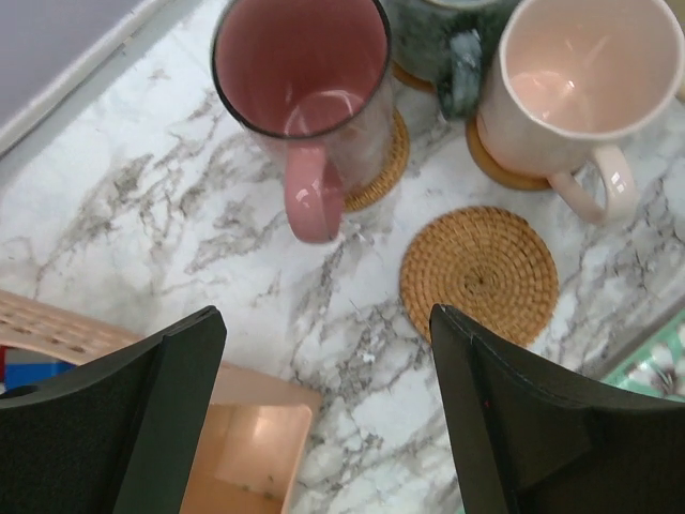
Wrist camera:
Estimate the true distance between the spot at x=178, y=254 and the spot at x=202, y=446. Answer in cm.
14 centimeters.
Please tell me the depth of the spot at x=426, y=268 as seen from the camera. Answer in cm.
30 centimeters.
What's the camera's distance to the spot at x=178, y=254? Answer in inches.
13 inches.
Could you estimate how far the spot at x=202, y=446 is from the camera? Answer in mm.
301 millimeters.
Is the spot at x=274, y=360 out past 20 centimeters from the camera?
Yes.
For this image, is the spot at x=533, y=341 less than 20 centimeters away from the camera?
No.
